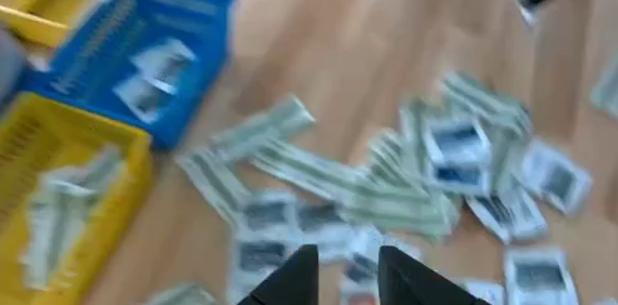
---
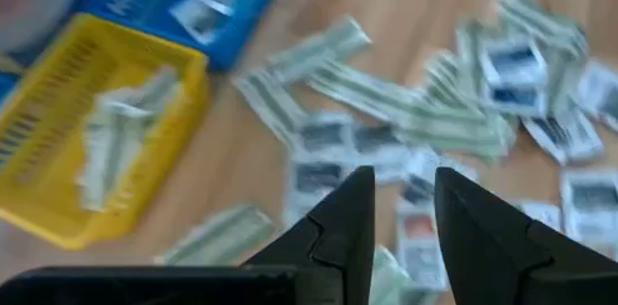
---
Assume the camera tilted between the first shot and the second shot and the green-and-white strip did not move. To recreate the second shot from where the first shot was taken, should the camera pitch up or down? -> Down
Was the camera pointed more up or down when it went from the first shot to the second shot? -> Down
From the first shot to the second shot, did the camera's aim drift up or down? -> Down
